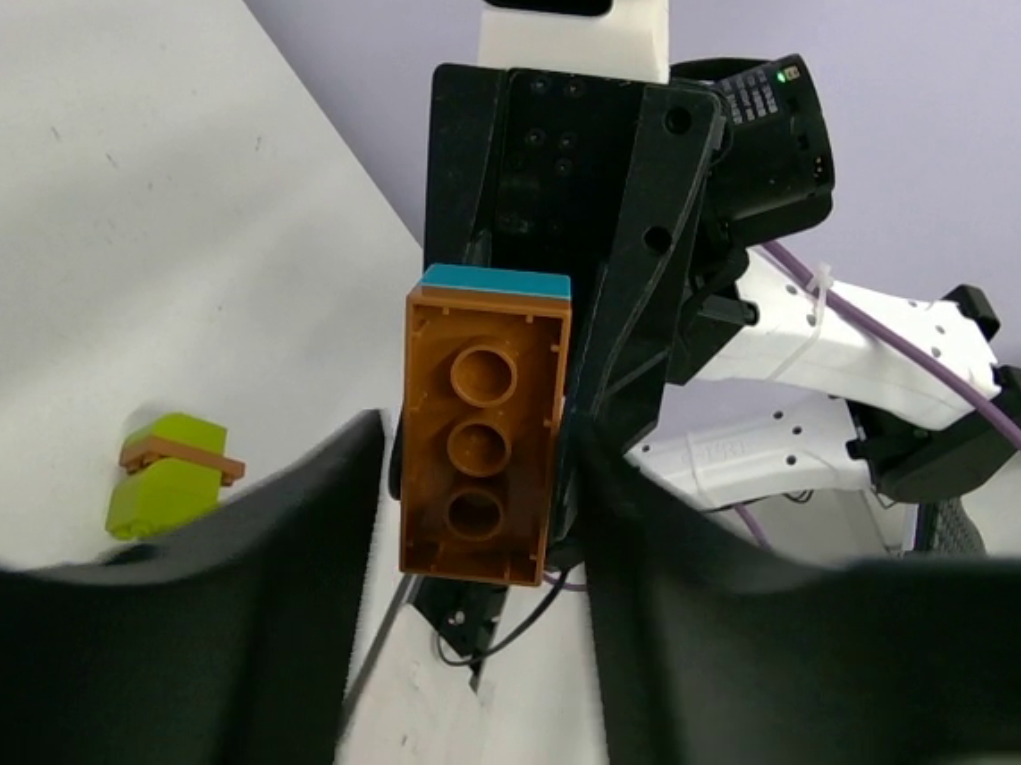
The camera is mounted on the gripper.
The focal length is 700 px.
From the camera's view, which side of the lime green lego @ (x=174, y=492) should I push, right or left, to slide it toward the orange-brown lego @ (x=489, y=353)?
Left.
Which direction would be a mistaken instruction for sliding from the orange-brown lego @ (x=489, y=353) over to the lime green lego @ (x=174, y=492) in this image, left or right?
Right.
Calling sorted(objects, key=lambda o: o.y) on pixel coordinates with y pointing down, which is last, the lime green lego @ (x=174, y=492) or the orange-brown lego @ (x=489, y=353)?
The lime green lego.
